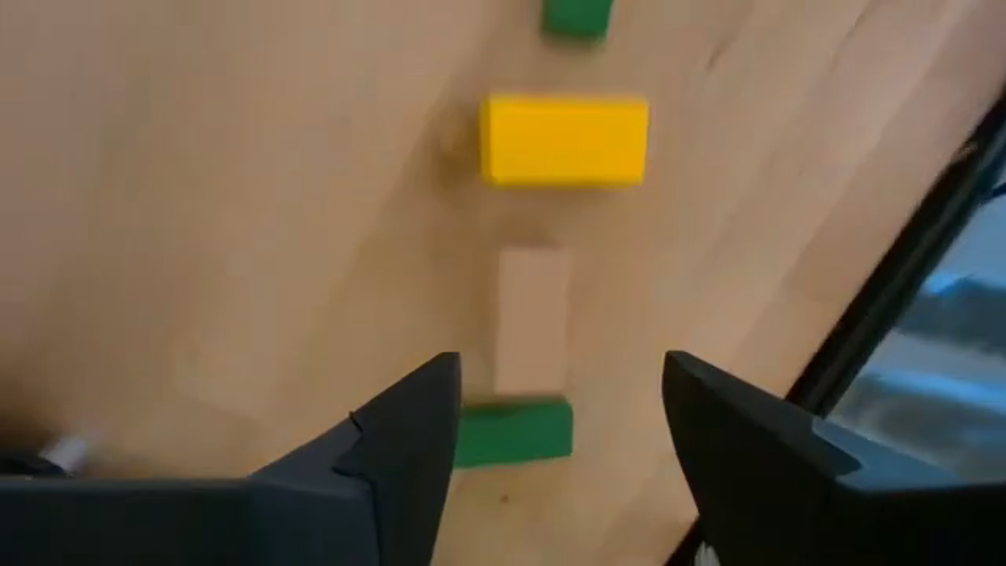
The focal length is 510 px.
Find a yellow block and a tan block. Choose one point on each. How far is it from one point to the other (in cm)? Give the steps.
Yellow block: at (563, 142), depth ≈ 20.3 cm
Tan block: at (536, 268), depth ≈ 24.4 cm
Gap across the image ≈ 4.9 cm
Depth gap = 24.4 − 20.3 = 4.1 cm
Total distance = √(gap across the image² + depth gap²) = √(4.9² + 4.1²) = 6.4 cm
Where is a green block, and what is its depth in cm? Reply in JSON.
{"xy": [514, 433], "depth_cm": 25.9}
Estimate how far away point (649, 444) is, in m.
0.292
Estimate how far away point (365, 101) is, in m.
0.205
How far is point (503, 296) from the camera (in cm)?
24.4
